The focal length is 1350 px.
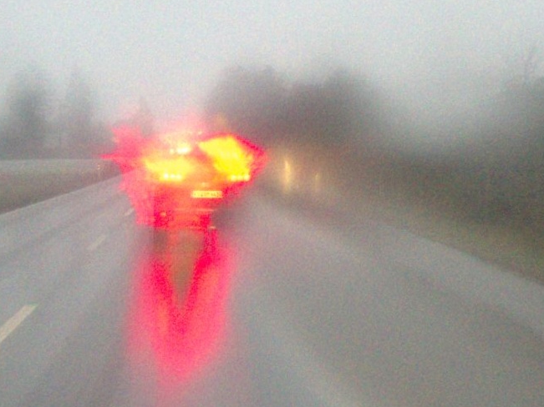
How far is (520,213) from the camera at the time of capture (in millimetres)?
31926

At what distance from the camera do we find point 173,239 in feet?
70.5

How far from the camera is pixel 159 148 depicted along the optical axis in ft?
70.4

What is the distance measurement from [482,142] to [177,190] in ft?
78.3

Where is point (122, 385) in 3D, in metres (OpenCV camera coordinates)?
(-1.00, 1.16, 9.03)

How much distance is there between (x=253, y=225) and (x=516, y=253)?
5.31 meters

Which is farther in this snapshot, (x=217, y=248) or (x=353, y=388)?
(x=217, y=248)

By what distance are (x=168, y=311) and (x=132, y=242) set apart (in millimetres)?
1198

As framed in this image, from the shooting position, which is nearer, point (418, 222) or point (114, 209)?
point (114, 209)

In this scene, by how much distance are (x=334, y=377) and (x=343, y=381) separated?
80 millimetres

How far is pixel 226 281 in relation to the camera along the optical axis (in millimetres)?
21544

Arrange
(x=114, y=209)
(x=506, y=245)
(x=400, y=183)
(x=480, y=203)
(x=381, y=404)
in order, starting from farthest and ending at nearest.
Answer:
(x=400, y=183) → (x=480, y=203) → (x=506, y=245) → (x=114, y=209) → (x=381, y=404)

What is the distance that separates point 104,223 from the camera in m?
21.5

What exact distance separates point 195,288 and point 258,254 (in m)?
1.12

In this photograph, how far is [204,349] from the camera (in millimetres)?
21359

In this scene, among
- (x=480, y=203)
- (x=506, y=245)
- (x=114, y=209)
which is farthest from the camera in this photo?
(x=480, y=203)

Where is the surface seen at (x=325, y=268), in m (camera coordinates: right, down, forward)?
(0.71, 0.83, 18.19)

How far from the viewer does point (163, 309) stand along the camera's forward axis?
2140 centimetres

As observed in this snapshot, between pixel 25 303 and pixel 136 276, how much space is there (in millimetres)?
7982

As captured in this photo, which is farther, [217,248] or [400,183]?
[400,183]

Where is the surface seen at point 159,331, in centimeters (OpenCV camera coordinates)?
(-180, 193, 2146)

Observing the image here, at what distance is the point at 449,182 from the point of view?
3842 centimetres

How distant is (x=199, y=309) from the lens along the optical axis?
2142cm
